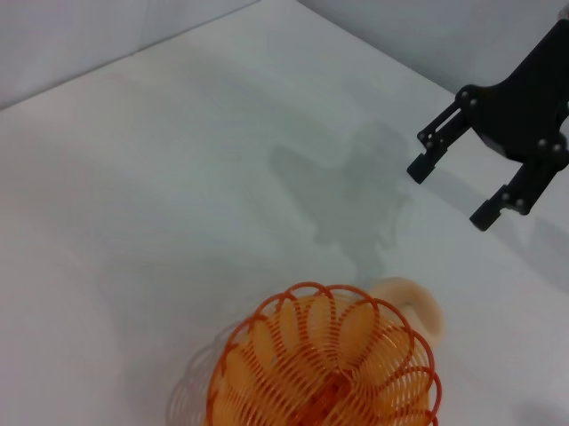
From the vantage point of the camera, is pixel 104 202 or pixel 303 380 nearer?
pixel 303 380

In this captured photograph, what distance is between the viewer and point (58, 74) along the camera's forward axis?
500 millimetres

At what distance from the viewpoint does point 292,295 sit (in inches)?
14.42

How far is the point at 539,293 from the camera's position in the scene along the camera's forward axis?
1.841ft

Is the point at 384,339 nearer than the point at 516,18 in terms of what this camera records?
Yes

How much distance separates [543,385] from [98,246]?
38.6 cm

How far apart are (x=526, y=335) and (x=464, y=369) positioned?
99mm

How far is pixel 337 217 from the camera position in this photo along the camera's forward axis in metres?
0.525

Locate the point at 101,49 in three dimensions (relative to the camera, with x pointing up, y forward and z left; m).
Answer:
(0.163, 0.534, 0.173)

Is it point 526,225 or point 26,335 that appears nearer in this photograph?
point 26,335

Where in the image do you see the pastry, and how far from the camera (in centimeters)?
[417, 305], 46.7 centimeters

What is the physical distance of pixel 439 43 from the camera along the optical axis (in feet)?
2.673

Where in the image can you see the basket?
(325, 363)

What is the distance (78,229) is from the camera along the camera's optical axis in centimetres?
40.3

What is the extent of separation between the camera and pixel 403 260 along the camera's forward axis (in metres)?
0.517

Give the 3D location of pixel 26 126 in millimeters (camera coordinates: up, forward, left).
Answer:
(74, 457, 211)

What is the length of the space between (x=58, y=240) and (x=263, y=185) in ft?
0.647

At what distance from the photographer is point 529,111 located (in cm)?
35.6

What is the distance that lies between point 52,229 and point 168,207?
0.306 feet
